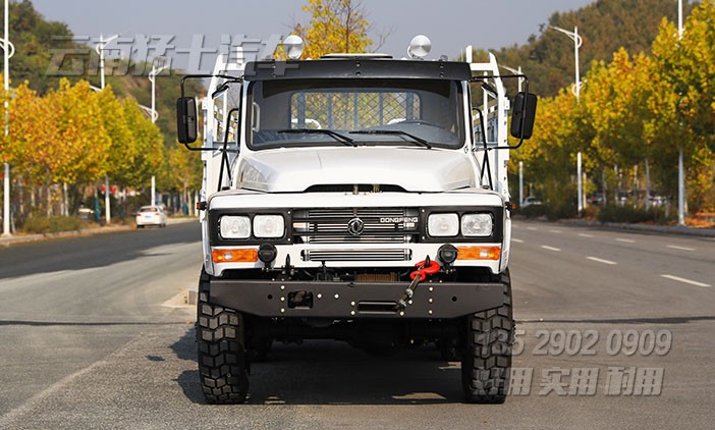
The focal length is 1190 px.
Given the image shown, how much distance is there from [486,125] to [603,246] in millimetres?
24141

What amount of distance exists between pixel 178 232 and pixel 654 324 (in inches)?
1793

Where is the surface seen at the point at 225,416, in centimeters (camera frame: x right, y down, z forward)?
(-91, 139, 827)

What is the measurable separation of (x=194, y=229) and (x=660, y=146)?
81.6 feet

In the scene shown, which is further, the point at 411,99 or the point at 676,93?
the point at 676,93

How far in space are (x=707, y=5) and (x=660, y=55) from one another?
2.71m

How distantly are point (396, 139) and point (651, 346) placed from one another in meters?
4.19

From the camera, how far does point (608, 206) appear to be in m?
63.1

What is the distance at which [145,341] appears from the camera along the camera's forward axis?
42.8 feet

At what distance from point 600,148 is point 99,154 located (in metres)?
27.3

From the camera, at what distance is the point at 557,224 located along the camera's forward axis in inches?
2633

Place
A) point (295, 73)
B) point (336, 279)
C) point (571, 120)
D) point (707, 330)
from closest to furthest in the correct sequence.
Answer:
point (336, 279) → point (295, 73) → point (707, 330) → point (571, 120)

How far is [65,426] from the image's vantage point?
7.82 m

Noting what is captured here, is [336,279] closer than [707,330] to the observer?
Yes

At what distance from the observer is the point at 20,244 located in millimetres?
45125

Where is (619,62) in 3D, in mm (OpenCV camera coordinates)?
(15062, -8745, 68500)

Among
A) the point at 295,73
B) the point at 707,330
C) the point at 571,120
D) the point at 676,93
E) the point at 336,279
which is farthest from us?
the point at 571,120

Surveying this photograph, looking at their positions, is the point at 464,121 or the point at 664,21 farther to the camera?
the point at 664,21

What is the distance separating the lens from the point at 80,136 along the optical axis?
59.8 meters

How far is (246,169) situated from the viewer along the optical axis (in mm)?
9211

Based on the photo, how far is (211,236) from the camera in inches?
323

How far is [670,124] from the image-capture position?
4909 centimetres

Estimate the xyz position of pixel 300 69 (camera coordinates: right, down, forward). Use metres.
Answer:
(-0.45, -1.17, 9.59)
